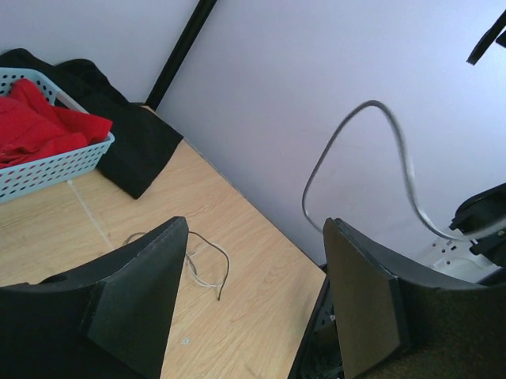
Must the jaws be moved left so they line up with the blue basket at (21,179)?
yes

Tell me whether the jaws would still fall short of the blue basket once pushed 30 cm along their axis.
no

